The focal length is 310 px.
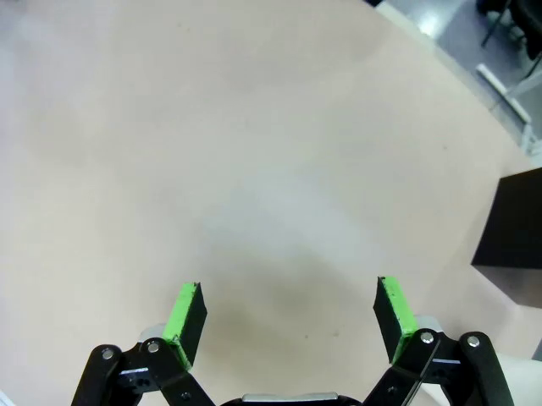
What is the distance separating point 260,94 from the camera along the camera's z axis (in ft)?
0.855

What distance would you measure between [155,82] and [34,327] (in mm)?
259

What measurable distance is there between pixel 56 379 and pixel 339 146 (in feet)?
1.145

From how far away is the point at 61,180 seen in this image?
0.232 m

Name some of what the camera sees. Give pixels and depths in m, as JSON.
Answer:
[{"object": "table", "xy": [255, 127], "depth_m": 0.257}]

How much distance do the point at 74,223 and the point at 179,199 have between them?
0.329ft

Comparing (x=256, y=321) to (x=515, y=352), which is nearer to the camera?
(x=256, y=321)

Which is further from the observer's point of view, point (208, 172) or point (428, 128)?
point (428, 128)

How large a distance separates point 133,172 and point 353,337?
0.780ft

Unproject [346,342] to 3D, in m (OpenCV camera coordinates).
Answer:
(0.066, 0.116, 0.249)

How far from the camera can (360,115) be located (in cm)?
27.0

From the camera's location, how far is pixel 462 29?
1295mm

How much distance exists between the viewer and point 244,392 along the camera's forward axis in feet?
0.769

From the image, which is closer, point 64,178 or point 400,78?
point 64,178

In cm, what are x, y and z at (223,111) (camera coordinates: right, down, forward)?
(-4.1, -8.5, 25.5)

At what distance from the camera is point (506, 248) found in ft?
0.753

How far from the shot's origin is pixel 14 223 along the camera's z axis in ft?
0.727

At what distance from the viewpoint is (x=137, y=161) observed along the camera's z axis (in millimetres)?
243
